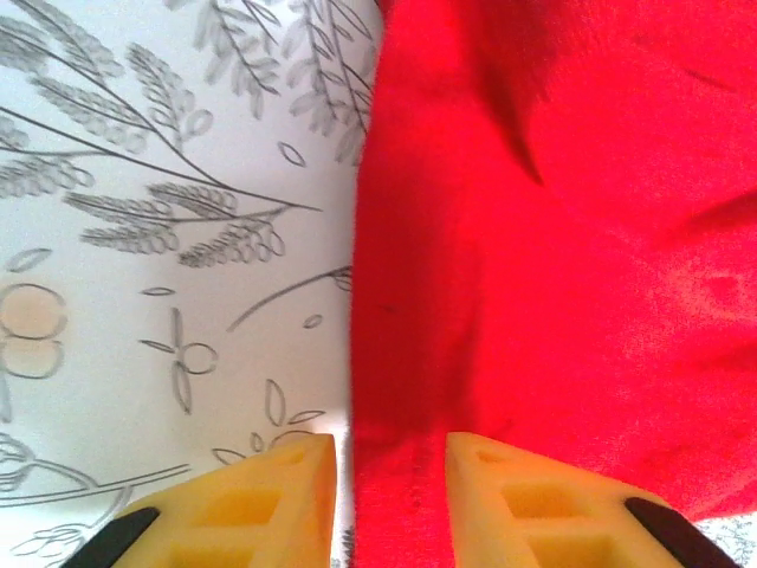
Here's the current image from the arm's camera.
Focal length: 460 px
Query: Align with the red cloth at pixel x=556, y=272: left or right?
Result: Right
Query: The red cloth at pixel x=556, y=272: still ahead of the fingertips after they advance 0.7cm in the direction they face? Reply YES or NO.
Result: YES
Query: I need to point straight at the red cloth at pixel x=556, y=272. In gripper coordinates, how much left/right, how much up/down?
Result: Right: 3.4cm, up: 3.3cm
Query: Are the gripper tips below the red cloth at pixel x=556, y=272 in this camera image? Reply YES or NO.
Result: YES
